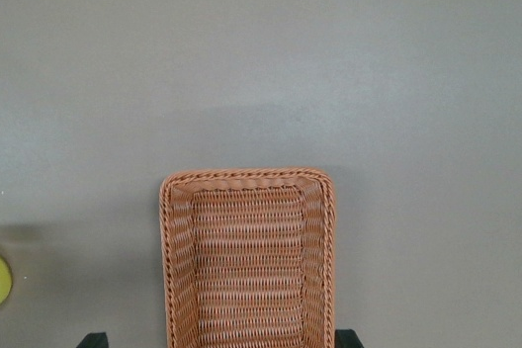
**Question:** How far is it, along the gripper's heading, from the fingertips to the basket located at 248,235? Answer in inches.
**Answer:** Approx. 17.1 inches

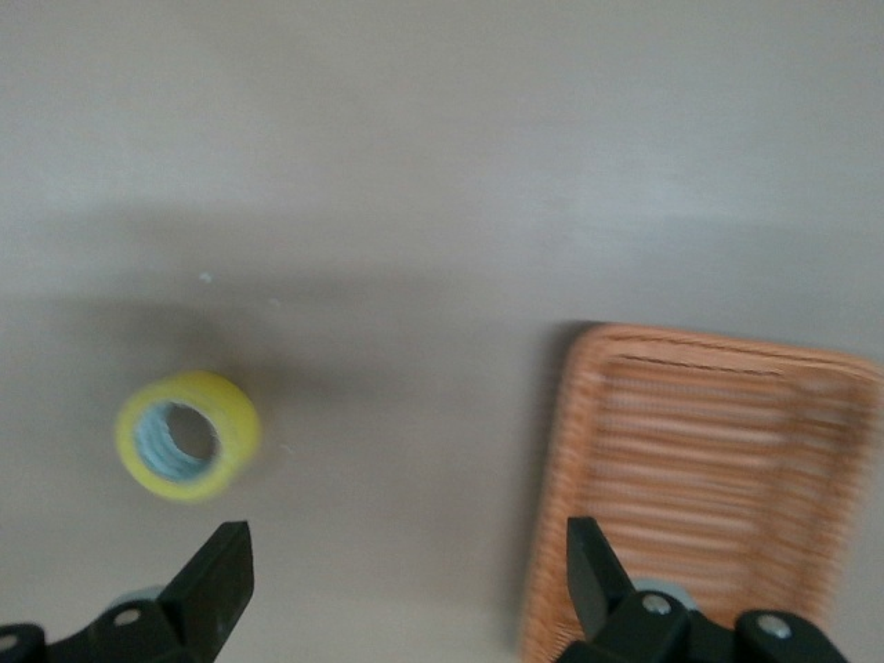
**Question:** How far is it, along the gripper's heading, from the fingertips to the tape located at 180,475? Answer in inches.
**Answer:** Approx. 11.7 inches

